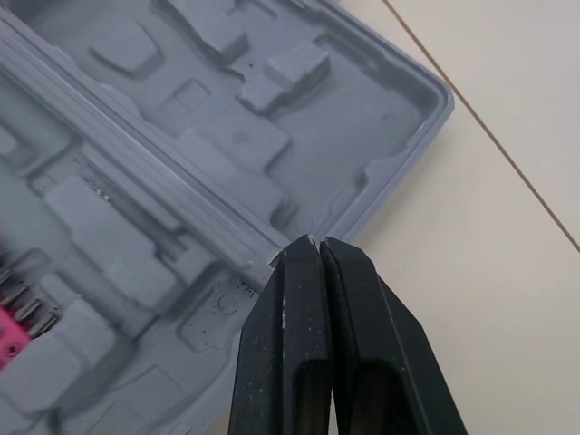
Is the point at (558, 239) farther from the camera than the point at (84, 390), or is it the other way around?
The point at (558, 239).
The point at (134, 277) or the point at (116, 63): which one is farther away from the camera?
The point at (116, 63).
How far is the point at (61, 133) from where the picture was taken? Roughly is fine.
~15 cm.
